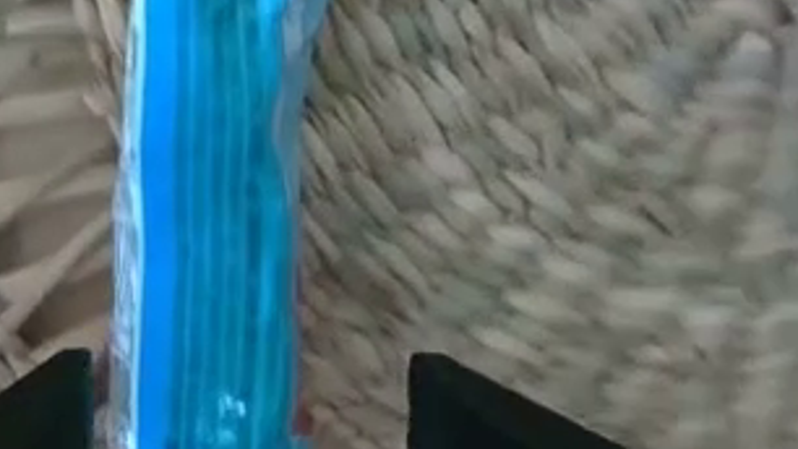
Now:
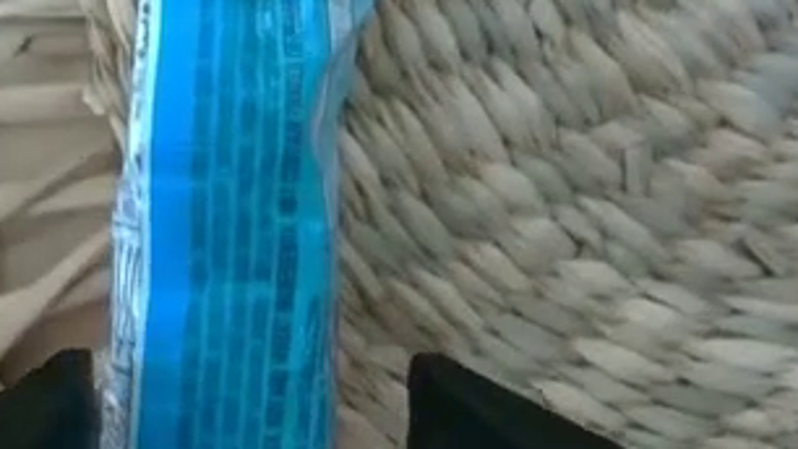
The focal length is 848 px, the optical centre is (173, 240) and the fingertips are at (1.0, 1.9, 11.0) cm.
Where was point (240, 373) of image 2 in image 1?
[220, 326]
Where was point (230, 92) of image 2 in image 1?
[204, 103]
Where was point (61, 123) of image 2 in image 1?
[66, 124]
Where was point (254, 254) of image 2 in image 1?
[227, 231]
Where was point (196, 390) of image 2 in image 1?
[184, 341]
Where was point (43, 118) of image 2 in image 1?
[51, 119]
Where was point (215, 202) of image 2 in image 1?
[193, 191]
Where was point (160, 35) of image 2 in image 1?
[145, 57]
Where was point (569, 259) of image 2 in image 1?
[498, 224]
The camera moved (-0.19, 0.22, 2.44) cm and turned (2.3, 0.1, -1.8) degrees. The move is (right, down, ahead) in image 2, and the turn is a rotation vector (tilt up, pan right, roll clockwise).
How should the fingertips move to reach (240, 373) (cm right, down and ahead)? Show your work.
Match in image 1: (220, 326)
Lens distortion: small
Without the rotation = (220, 326) rotated by (-2.3, -0.1, 1.8) degrees = (215, 362)
Parallax in x = 215 − 240 = -25 px
Pixels from centre = 215 − 173 = 42 px
Depth = (focal length × move right − pixels from centre × move ahead) / parallax = (848 × (-0.19) − 42 × 2.44) / (-25) = (-161.12 − 102.48) / (-25) = -263.6 / (-25) = 10.5 cm
Right of the camera = (x − centre x) × depth / focal length = (240 − 173) × 10.5 / 848 = 0.8 cm
Down from the camera = (y − centre y) × depth / focal length = (373 − 240) × 10.5 / 848 = 1.6 cm
Offset = (right, down, depth) − fingertips = (0.8, 1.6, 10.5) − (1.0, 1.9, 11.0) = (-0.2, -0.3, -0.5) cm
Between the fingers? yes
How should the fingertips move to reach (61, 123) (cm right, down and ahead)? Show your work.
Match in image 1: (66, 124)
Lens distortion: small
Without the rotation = (66, 124) rotated by (-2.3, -0.1, 1.8) degrees = (68, 155)
Parallax in y = 155 − 123 = 32 px
Pixels from centre = 155 − 240 = -85 px
Depth = (focal length × move down − pixels from centre × move ahead) / parallax = (848 × 0.22 − (-85) × 2.44) / 32 = (186.56 − (-207.4)) / 32 = 393.96 / 32 = 12.3 cm
Right of the camera = (x − centre x) × depth / focal length = (61 − 173) × 12.3 / 848 = -1.6 cm
Down from the camera = (y − centre y) × depth / focal length = (123 − 240) × 12.3 / 848 = -1.7 cm
Offset = (right, down, depth) − fingertips = (-1.6, -1.7, 12.3) − (1.0, 1.9, 11.0) = (-2.6, -3.6, 1.3) cm
Between the fingers? no
